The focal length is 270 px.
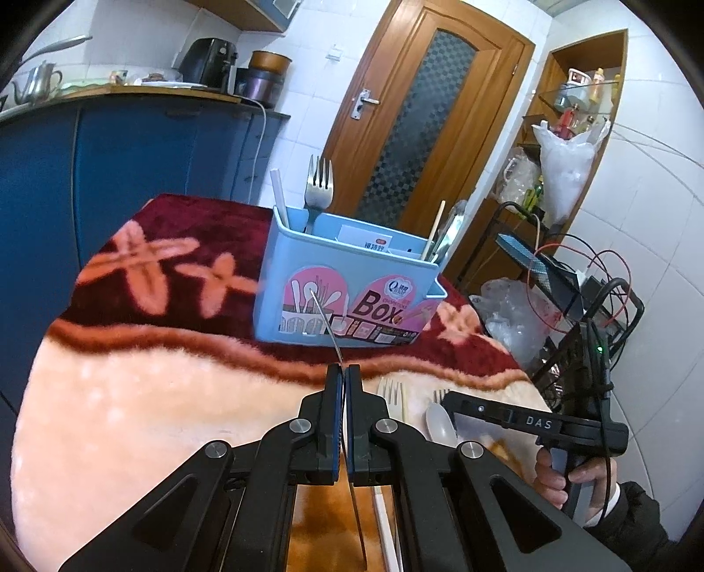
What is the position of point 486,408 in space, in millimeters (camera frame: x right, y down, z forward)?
(118, 90, 195)

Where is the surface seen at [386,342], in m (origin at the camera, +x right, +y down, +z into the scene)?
(0.044, 0.044, 0.287)

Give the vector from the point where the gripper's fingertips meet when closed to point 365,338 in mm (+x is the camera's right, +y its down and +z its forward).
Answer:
(19, 1, 136)

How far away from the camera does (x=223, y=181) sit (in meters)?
1.015

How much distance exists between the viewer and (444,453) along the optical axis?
0.068 meters

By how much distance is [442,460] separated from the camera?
6.5cm

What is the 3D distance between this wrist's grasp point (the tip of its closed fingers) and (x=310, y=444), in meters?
0.058

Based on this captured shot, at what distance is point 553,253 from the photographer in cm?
66.5

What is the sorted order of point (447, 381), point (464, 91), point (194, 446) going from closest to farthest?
point (194, 446)
point (447, 381)
point (464, 91)

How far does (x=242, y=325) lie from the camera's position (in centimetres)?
23.7

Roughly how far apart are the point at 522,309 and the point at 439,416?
1.401ft

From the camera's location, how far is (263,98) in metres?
1.028

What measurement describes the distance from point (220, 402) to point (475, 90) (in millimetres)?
1676

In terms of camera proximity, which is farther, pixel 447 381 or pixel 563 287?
pixel 563 287

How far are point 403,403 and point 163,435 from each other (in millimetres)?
193

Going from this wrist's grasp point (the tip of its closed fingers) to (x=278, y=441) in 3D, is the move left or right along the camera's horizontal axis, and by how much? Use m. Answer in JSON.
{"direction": "left", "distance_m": 0.019}

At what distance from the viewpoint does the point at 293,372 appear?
215 mm

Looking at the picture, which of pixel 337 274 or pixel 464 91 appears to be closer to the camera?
pixel 337 274

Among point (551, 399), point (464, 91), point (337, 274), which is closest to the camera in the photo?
point (337, 274)

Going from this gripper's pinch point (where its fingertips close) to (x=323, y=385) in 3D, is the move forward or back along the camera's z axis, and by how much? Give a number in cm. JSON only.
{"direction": "forward", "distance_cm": 8.4}

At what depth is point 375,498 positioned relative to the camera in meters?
0.145

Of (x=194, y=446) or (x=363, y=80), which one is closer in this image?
(x=194, y=446)

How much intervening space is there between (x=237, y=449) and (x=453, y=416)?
0.222m

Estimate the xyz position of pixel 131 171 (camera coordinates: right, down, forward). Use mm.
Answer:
(-547, -332, 470)

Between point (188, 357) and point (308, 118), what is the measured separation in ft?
4.950

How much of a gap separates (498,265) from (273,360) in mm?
830

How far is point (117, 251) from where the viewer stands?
229 millimetres
